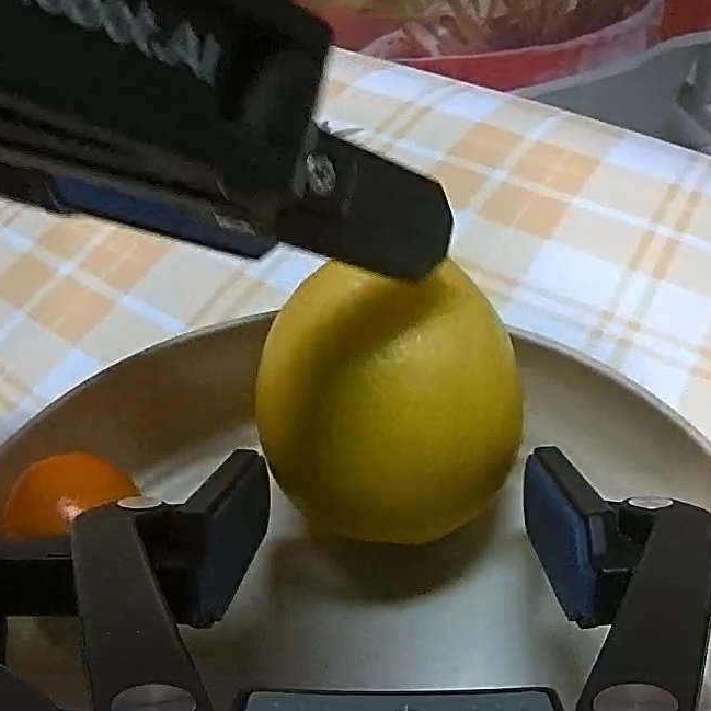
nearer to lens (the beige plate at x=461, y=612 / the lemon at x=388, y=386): the lemon
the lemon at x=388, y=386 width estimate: 1.8 in
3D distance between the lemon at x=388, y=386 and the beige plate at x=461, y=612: 2.6 in
